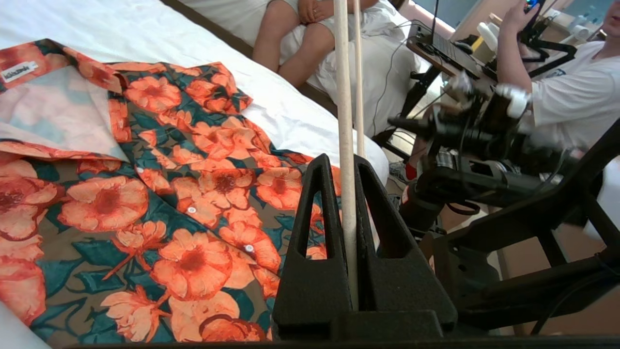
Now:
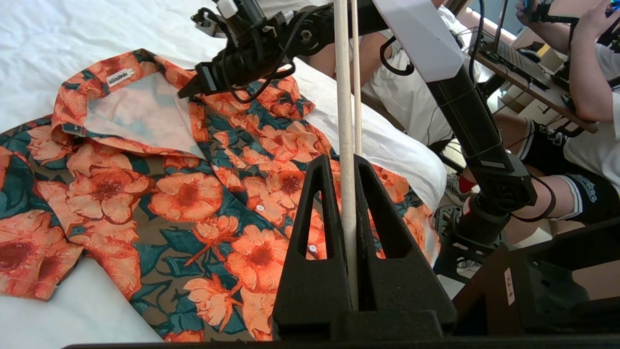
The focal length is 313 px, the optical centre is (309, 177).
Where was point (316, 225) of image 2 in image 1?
[253, 224]
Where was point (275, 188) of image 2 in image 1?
[209, 188]
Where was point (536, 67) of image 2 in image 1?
[469, 58]
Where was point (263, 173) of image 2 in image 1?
[194, 173]
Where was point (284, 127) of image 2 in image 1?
[219, 123]
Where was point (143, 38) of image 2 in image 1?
[51, 26]
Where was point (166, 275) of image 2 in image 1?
[80, 293]
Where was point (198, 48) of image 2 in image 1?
[120, 39]
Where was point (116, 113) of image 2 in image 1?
[14, 113]
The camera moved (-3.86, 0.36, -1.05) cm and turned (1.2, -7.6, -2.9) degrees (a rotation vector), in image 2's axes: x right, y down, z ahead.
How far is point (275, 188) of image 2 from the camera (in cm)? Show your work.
Same point in image 1: (209, 188)
Lens distortion: small
With the camera's turn undone = (209, 188) rotated by (-1.2, 7.6, 2.9) degrees = (252, 190)
Shift in x = 252 − 275 = -23 px
Pixels from centre = 252 − 309 = -57 px
Depth = (focal length × move right − pixels from centre × move ahead) / shift = (313 × (-3.86) − (-57) × (-1.05)) / (-23) = (-1208.18 − 59.85) / (-23) = -1268.03 / (-23) = 55.1 cm
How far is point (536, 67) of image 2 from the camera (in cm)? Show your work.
Same point in image 1: (469, 58)
Lens distortion: small
With the camera's turn undone = (469, 58) rotated by (-1.2, 7.6, 2.9) degrees = (530, 66)
Shift in x = 530 − 536 = -6 px, too small to triangulate
Depth ≈ 122.7 cm
